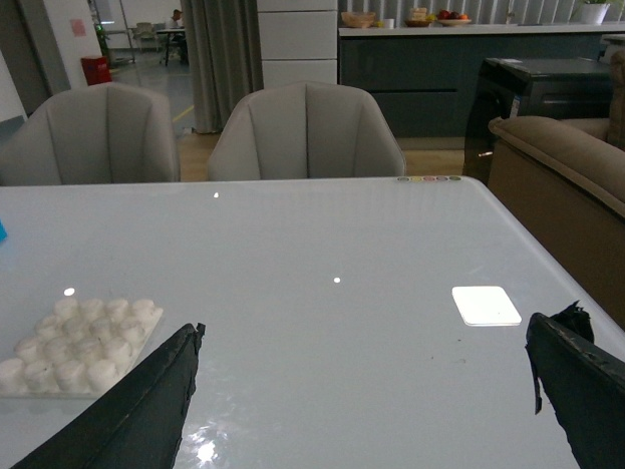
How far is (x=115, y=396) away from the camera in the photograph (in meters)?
0.07

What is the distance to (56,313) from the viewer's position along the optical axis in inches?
18.43

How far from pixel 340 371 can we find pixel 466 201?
49.1cm

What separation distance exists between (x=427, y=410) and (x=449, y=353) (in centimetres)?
8.2

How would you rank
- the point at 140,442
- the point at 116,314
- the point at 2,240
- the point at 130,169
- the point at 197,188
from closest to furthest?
the point at 140,442
the point at 116,314
the point at 2,240
the point at 197,188
the point at 130,169

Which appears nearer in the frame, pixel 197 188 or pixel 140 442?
pixel 140 442

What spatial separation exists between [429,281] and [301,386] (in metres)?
0.25

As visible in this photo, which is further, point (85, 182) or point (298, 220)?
point (85, 182)

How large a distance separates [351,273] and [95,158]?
2.797ft

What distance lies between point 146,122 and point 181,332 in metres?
1.03

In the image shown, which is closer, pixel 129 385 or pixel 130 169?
pixel 129 385

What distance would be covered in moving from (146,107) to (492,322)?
0.93 meters

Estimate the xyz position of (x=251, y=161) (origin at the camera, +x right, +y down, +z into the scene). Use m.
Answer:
(-0.150, -0.178, 0.981)

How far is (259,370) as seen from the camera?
16.58 inches

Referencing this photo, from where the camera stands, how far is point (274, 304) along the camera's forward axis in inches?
20.44

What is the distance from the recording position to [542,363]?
93 millimetres

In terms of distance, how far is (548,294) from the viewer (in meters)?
0.52

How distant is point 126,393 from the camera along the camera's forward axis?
0.242ft

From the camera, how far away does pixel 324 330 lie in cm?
47.3

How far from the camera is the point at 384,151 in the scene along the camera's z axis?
3.017ft

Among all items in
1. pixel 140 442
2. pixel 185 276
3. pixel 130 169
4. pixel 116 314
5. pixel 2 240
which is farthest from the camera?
pixel 130 169

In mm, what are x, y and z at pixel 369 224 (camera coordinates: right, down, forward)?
(100, -17, 702)

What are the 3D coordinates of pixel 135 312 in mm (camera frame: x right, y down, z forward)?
(-207, 91, 465)
